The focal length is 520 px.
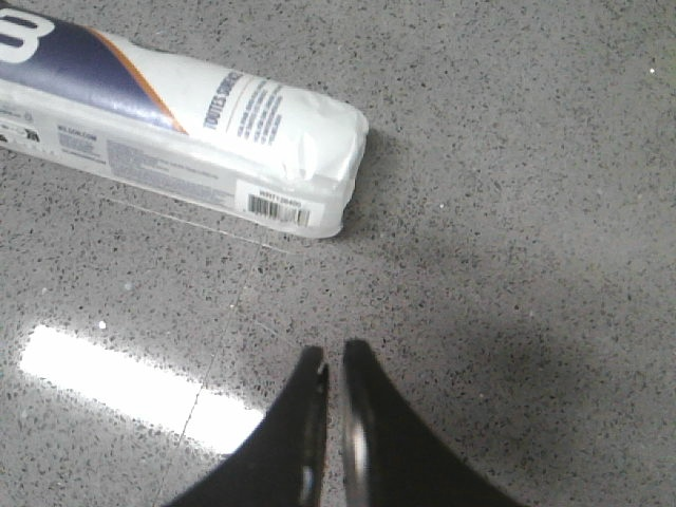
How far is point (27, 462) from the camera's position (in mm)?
277

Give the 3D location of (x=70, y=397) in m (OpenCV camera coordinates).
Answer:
(-0.143, 0.085, 0.285)

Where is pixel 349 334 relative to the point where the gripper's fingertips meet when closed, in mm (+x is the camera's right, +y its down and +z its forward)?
(5, 21, 181)

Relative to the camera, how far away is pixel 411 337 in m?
0.298

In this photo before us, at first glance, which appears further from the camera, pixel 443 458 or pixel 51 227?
pixel 51 227

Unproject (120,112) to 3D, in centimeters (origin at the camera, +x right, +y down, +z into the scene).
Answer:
(-10.3, -6.2, 25.2)

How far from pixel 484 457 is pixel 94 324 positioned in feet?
0.747

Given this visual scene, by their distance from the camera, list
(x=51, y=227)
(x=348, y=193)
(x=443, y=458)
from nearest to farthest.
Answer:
1. (x=443, y=458)
2. (x=348, y=193)
3. (x=51, y=227)

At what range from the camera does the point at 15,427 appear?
0.922 ft

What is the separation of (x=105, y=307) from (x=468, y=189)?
8.79 inches

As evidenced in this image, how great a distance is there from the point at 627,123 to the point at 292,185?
22.5 cm

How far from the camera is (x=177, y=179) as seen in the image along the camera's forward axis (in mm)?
270

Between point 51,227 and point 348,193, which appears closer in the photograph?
point 348,193

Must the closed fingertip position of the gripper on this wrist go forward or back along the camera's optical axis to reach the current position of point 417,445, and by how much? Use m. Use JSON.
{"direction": "back", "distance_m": 0.043}

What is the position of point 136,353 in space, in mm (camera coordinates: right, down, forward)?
(-110, 62, 291)

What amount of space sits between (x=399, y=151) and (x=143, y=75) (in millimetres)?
152

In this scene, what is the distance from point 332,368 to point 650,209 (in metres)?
0.215

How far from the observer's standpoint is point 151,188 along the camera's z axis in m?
0.293

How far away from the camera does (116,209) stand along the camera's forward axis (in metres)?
0.307

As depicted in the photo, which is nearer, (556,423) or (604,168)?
(556,423)

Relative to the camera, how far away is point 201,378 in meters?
0.289

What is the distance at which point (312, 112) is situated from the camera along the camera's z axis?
0.811 ft

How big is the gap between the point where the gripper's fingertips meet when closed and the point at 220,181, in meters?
0.169

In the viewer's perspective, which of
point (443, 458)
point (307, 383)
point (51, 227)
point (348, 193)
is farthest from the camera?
point (51, 227)

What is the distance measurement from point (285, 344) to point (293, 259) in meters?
0.049

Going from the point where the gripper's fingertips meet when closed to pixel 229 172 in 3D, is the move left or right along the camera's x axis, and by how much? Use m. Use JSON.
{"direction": "left", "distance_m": 0.054}

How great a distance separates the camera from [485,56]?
0.337 meters
